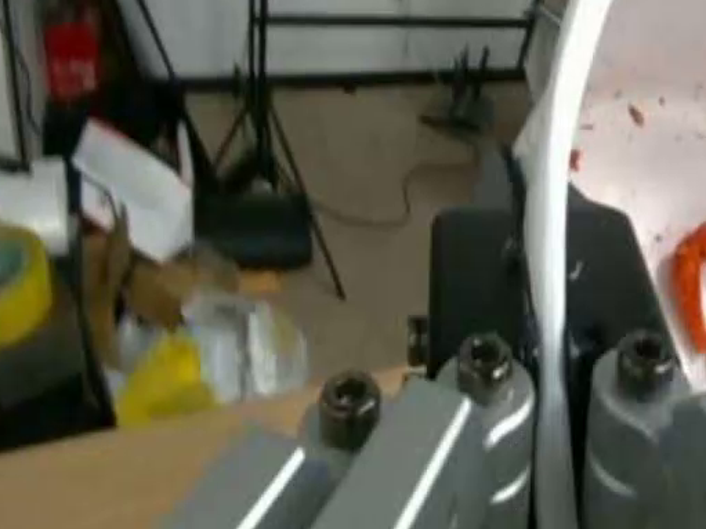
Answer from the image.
(1) Which is closer: point 594,8, point 434,180?
Solution: point 594,8
(2) depth from camera for point 20,236
Use centimeters. No need to be exact. Leave out the unit.
Solution: 91
(3) Depth to point 348,54, please. Use centimeters. No need to be exact. Leave out the unit.
Solution: 295
(4) Please estimate how far point 285,40 lies from point 348,54. Use centimeters. No need to be exact. Leave out the unit.
Solution: 28
